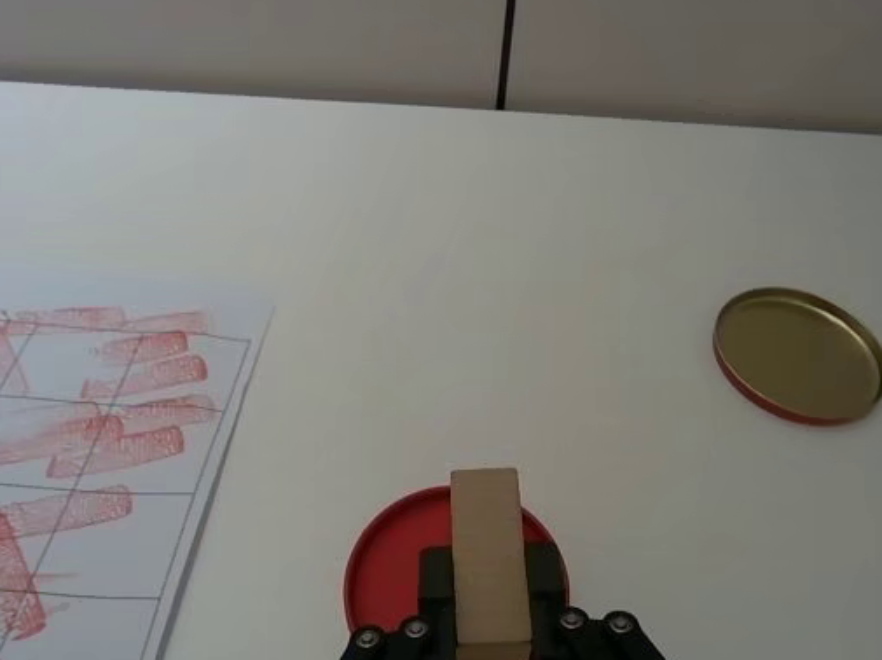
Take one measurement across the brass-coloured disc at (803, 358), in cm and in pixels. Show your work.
Physical span ≈ 6.8 cm
Edges: (718, 315), (880, 397)
Span in the image = √((880 - 718)² + (397 - 315)²) = 182 px
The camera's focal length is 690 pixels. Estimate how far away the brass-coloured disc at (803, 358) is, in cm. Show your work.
Depth = focal length · physical span / span in the image = 690 · 6.8 / 182 = 25.8 cm
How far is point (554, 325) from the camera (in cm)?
26.9
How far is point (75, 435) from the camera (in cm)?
22.2
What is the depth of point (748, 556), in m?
0.220
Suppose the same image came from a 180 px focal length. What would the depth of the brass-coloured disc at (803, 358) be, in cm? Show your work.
Depth = focal length · physical span / span in the image = 180 · 6.8 / 182 = 6.7 cm
